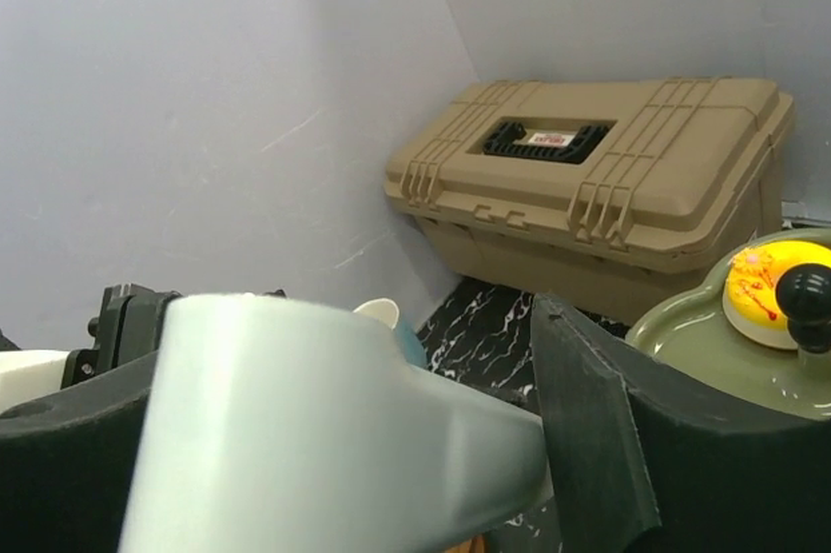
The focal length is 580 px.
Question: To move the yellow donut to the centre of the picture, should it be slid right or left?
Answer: Left.

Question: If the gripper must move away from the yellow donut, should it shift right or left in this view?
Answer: Left.

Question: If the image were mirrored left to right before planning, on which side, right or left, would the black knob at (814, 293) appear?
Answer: Left.

